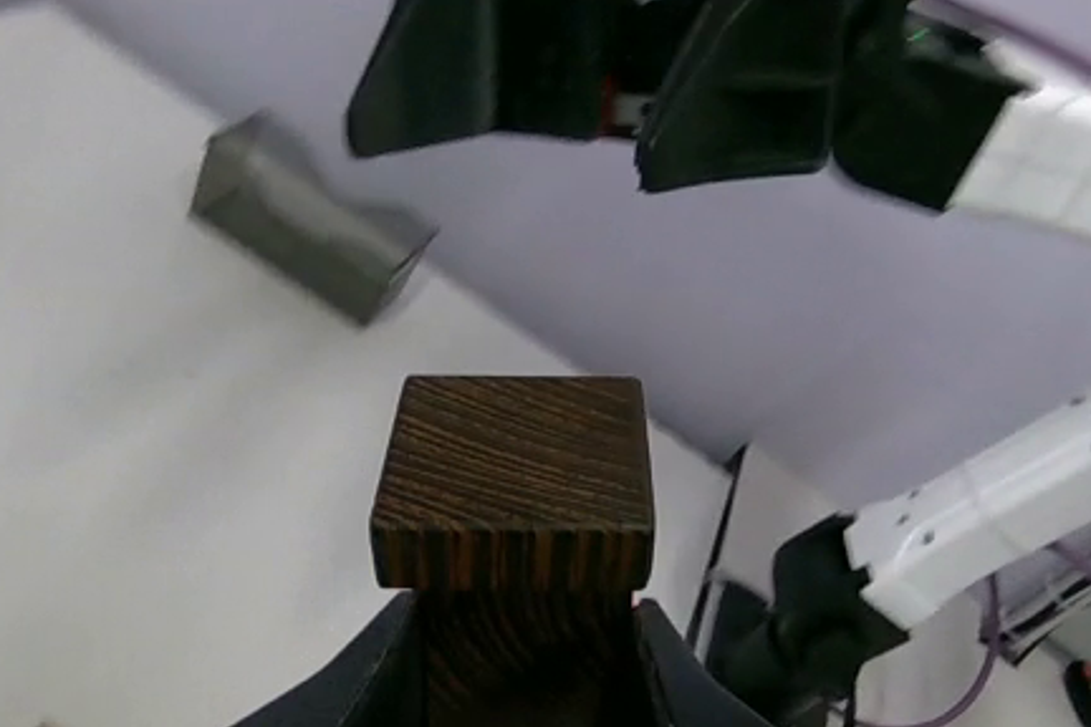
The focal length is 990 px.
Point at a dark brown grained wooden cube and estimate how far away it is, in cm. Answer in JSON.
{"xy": [516, 475], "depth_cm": 10.9}
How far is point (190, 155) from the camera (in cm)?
76.9
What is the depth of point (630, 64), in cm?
31.6
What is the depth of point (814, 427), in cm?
87.5
